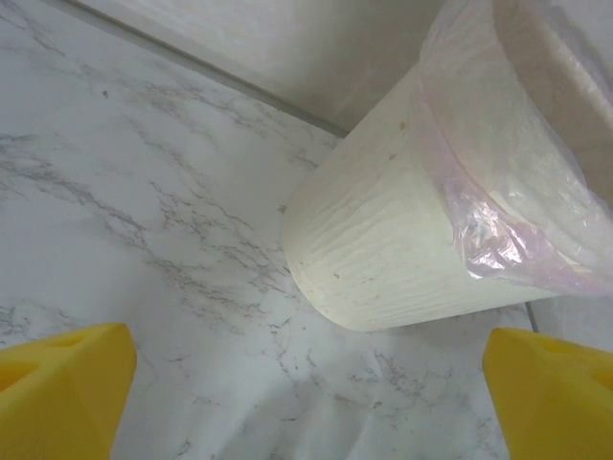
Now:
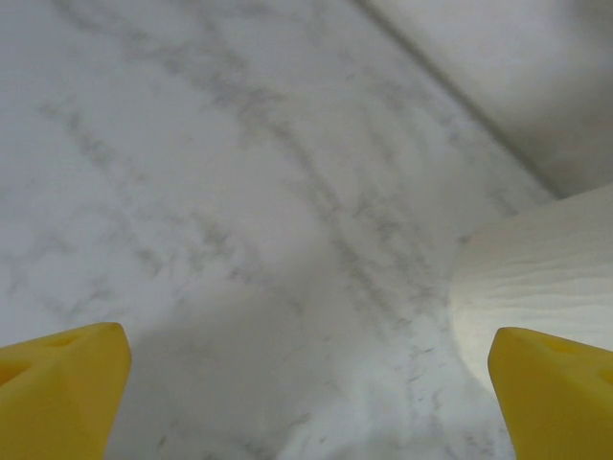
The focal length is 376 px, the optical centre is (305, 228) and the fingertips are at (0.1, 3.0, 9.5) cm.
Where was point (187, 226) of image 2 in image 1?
out of view
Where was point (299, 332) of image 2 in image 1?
[146, 366]
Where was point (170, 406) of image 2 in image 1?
out of view
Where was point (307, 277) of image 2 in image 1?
[134, 309]
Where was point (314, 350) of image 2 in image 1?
[170, 376]
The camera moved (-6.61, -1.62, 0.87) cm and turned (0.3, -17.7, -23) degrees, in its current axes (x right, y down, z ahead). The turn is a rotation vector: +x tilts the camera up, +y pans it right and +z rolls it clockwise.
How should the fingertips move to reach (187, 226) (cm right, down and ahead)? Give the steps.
In image 1: out of view, so can't triangulate
Estimated depth ~ 31.9 cm
Right of the camera = (x - centre x) * depth / focal length = (187 - 305) * 31.9 / 376 = -10.0 cm
Down from the camera = (y - centre y) * depth / focal length = (226 - 228) * 31.9 / 376 = -0.2 cm
From the fingertips = (right, down, depth) - fingertips = (-10.0, -0.2, 31.9) - (0.1, 3.0, 9.5) = (-10.1, -3.2, 22.4) cm
If I closed now, would that point be between the fingertips? no
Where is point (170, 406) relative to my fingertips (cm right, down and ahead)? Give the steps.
In image 1: out of view, so can't triangulate
Estimated depth ~ 28.6 cm
Right of the camera ~ -10.3 cm
Down from the camera ~ 13.7 cm
From the fingertips = (right, down, depth) - fingertips = (-10.3, 13.7, 28.6) - (0.1, 3.0, 9.5) = (-10.4, 10.7, 19.1) cm
If I closed now, would that point be between the fingertips? no
